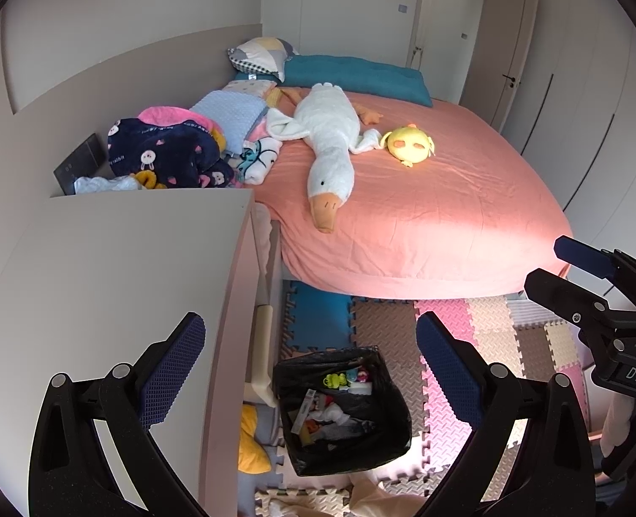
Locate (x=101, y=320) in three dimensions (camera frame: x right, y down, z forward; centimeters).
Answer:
(-23.2, 7.0, 20.4)

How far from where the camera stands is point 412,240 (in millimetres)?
811

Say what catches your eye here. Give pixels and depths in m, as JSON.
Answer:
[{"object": "trash bag", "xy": [341, 406], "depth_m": 0.799}]

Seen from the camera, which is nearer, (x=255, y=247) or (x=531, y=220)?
(x=255, y=247)

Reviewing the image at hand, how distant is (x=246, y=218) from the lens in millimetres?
323

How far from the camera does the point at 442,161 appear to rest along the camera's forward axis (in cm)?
100.7

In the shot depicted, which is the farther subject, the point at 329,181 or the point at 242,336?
the point at 329,181

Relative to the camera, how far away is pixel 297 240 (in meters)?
0.797

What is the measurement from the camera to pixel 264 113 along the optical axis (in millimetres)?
907

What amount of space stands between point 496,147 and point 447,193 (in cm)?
85.0

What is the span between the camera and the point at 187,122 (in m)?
0.494

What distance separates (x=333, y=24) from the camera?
5.941 feet

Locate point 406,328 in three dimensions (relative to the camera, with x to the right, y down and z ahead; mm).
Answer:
(367, 293, 1015)

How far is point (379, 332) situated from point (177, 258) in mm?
895

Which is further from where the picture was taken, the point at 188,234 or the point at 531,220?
the point at 531,220

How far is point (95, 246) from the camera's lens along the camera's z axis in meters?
0.260

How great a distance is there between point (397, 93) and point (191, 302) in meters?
1.845

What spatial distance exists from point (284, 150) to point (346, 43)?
2129 mm
